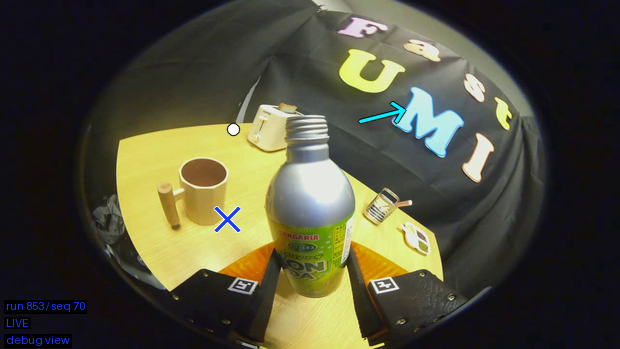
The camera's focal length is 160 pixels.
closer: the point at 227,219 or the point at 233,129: point at 227,219
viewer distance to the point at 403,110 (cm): 60.8
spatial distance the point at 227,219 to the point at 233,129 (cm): 58.3
